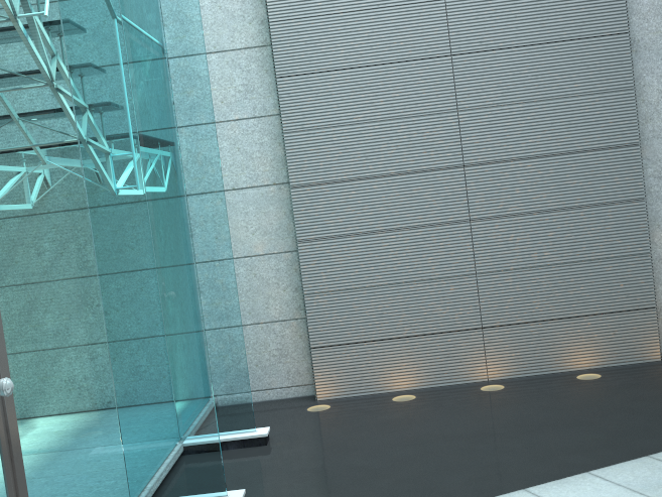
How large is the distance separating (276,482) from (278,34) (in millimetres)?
2539

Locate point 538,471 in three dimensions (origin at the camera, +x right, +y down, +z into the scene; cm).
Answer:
(81, 87, 347)

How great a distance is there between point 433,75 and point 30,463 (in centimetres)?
326

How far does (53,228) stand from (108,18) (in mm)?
871

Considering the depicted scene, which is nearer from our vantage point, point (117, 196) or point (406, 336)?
point (117, 196)

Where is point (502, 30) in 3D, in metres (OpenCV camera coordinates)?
(0.96, -1.21, 4.99)

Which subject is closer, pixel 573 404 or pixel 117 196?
pixel 117 196

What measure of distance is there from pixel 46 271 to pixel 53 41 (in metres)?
0.90

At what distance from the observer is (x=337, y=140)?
5.07 meters

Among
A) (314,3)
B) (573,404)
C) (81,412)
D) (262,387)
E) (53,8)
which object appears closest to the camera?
(81,412)

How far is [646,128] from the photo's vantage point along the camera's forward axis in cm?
518

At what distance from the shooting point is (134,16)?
3356 mm

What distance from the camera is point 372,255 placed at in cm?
509

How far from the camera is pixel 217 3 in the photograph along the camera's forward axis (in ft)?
17.1

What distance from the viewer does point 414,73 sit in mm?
5020

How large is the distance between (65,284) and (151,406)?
0.66 metres

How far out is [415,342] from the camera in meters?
5.12

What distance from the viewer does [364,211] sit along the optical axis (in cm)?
508

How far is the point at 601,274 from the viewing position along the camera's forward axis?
16.6 feet

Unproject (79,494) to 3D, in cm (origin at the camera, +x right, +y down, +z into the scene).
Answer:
(-83, 81, 293)

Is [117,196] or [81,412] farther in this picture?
[117,196]

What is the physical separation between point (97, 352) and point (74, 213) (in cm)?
52

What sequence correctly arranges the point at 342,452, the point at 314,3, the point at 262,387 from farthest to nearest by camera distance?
the point at 262,387
the point at 314,3
the point at 342,452
